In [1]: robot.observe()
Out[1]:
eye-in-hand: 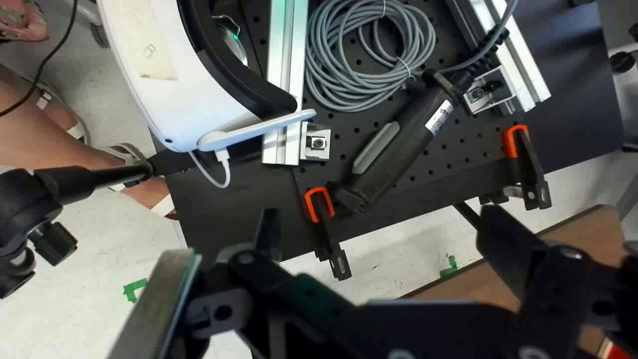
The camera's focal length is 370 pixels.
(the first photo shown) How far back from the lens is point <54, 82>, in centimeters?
112.5cm

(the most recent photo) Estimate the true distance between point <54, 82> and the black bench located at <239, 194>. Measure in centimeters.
104.1cm

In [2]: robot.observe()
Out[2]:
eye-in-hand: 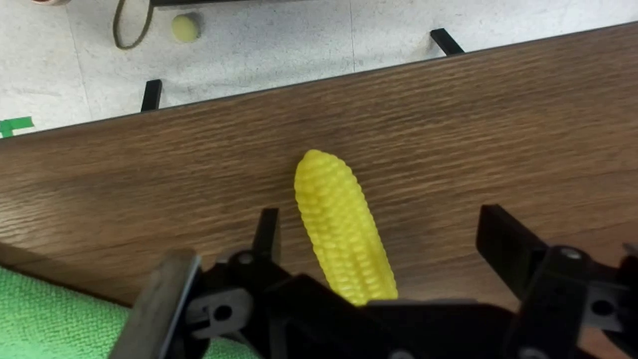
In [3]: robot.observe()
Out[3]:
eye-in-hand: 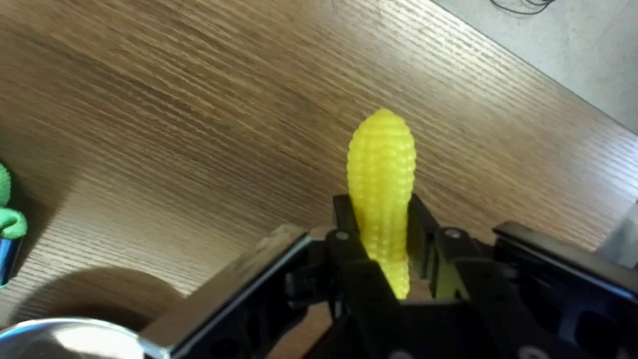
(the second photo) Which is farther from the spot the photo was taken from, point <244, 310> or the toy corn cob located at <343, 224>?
the toy corn cob located at <343, 224>

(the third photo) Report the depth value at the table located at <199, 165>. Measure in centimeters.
23.2cm

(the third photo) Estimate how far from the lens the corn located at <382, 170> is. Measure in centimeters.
15.2cm

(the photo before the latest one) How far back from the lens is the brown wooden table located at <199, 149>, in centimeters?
19.8cm

